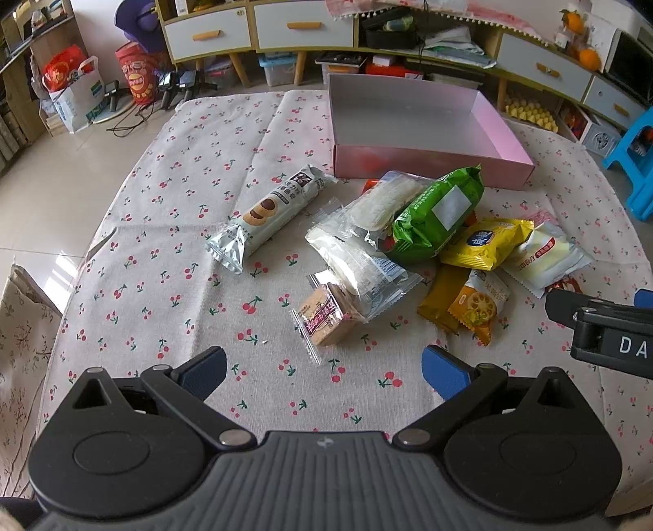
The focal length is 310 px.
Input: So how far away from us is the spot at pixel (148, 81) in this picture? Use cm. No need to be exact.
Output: 102 cm or so.
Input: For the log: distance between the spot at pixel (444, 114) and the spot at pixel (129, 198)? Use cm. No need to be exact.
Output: About 47 cm.
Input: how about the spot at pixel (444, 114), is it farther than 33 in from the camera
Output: no
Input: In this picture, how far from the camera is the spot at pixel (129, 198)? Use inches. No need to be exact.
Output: It's roughly 13 in from the lens.
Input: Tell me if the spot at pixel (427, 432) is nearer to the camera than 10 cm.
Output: yes
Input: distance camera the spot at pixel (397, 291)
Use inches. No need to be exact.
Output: 8 in, roughly.
